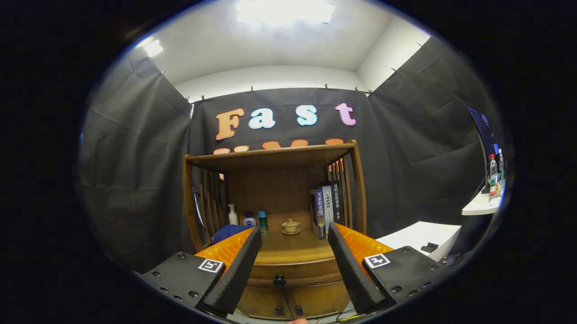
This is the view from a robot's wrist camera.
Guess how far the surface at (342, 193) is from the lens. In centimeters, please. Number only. 61.4
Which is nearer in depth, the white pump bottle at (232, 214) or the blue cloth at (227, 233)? blue cloth
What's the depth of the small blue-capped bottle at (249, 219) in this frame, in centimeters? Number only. 73.8
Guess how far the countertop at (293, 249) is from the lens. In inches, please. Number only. 20.4
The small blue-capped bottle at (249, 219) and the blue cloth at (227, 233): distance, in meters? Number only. 0.180
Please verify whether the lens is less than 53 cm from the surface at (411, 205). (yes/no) no
